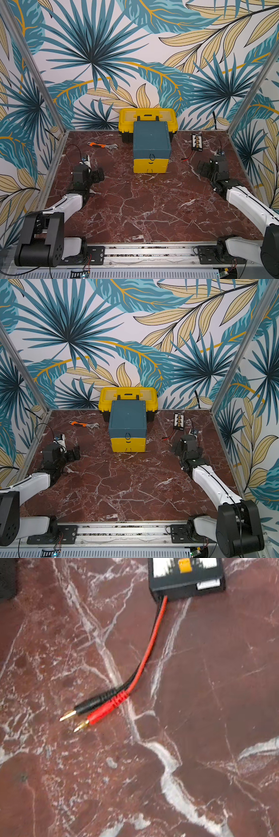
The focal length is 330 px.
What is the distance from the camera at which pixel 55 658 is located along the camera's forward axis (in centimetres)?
32.5

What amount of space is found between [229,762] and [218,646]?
0.300 feet

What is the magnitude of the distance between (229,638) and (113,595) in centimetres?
12.2

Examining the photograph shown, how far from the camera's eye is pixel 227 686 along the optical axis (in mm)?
260

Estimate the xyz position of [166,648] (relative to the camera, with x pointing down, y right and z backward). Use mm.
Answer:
(-39, 24, -291)

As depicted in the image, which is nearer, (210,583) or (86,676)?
(210,583)

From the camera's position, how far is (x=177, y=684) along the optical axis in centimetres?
27.6

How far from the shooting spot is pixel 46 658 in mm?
328

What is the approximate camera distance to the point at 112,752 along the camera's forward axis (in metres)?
0.27

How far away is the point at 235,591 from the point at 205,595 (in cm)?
2.8

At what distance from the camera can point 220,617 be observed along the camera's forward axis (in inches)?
11.23

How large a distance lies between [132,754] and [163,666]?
0.230 feet

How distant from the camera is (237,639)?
0.891 ft

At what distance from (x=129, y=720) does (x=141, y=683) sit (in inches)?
1.16

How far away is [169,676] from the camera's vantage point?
28.1 cm

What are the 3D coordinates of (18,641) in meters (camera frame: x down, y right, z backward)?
(-0.050, -0.104, -0.346)

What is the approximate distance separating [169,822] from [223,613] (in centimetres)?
16.5

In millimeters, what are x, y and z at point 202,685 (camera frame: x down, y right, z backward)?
(-9, 51, -268)

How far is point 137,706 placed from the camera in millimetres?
281
